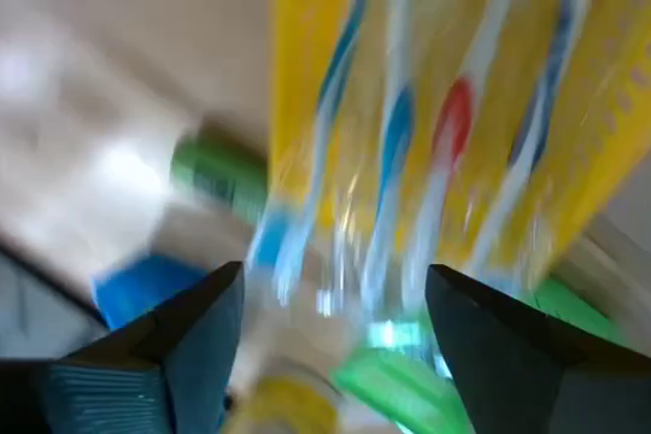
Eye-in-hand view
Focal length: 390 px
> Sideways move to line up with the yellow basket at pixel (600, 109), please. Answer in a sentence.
I need to move sideways to line up with the yellow basket at pixel (600, 109), and the move is 8.9 centimeters right.
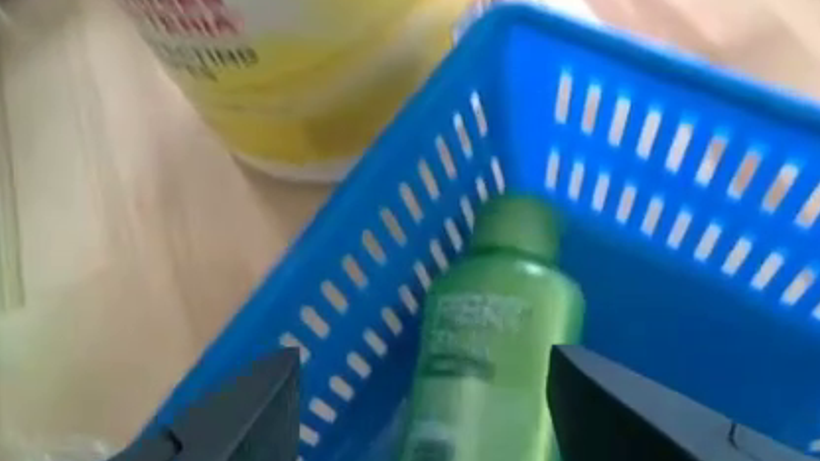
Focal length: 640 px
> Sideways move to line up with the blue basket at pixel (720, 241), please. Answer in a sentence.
I need to move sideways to line up with the blue basket at pixel (720, 241), and the move is 6.4 centimeters right.
